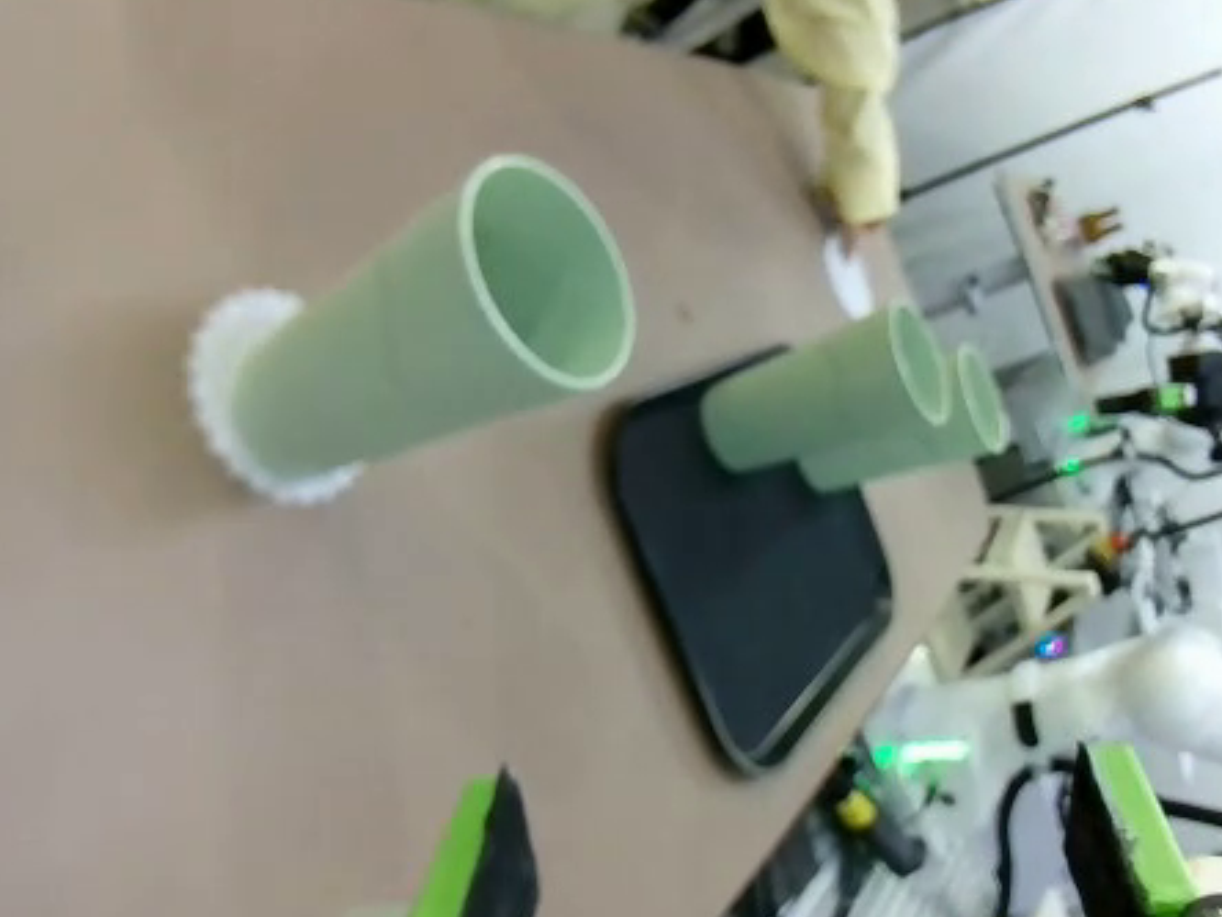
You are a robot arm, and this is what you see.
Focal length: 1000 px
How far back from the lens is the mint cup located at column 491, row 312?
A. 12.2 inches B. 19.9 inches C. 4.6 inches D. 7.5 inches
A
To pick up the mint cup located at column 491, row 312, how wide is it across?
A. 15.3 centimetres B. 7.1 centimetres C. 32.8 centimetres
B
